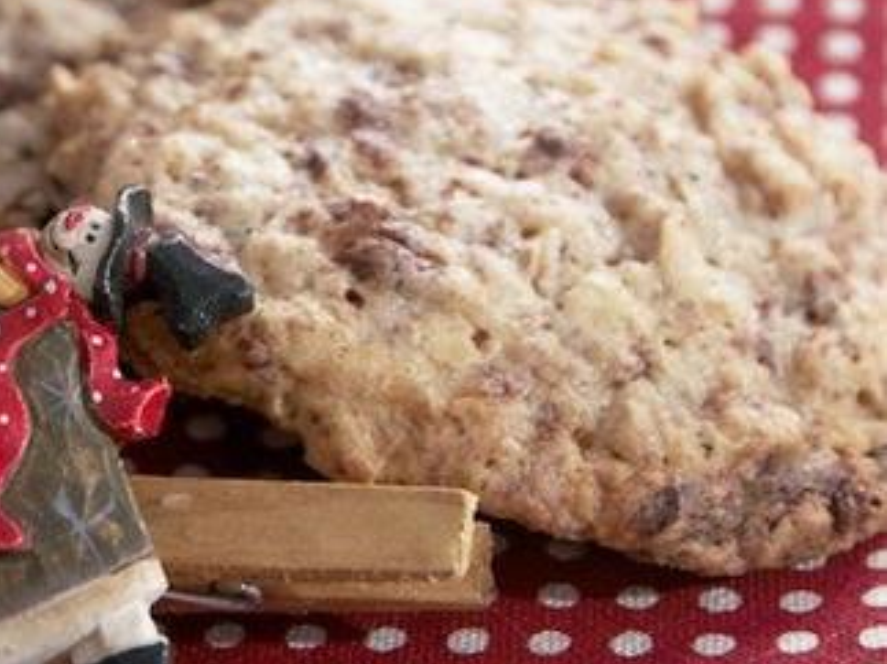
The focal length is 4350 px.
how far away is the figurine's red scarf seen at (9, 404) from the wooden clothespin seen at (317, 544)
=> About 32 millimetres
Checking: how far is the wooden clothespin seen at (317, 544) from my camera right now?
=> About 361 millimetres
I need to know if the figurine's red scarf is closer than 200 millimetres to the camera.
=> Nope
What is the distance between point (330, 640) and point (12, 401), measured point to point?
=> About 40 millimetres
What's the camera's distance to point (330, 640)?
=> About 368 millimetres
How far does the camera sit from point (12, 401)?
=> About 346 millimetres
